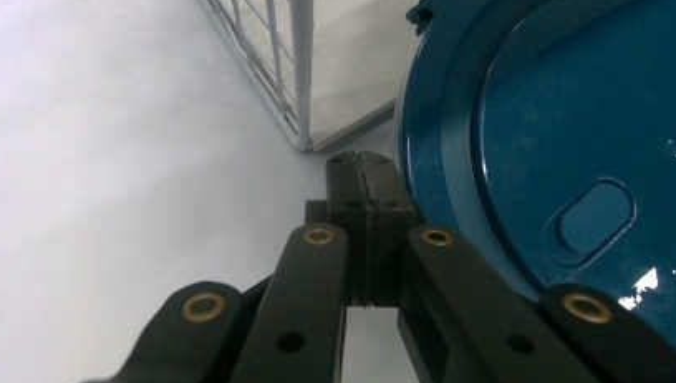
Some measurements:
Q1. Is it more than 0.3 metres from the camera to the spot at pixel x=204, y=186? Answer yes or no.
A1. no

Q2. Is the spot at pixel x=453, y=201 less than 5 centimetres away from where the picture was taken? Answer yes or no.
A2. no

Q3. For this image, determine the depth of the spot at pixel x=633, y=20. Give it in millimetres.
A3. 105 millimetres

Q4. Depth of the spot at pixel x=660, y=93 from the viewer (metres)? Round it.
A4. 0.10 metres

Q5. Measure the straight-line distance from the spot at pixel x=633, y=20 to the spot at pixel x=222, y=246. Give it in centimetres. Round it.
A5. 16 centimetres

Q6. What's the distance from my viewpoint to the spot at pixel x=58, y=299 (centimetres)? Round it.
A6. 14 centimetres

